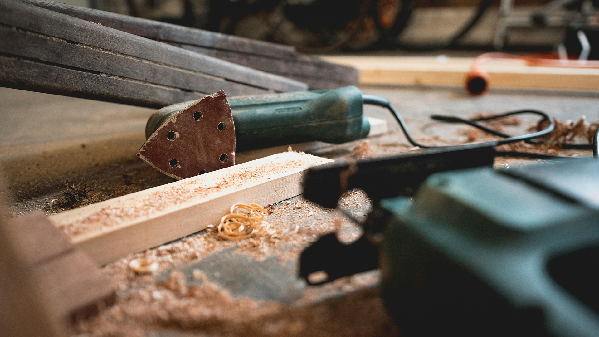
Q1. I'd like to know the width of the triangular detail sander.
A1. About 8.8 centimetres

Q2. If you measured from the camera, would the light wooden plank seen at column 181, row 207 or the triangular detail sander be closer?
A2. The light wooden plank

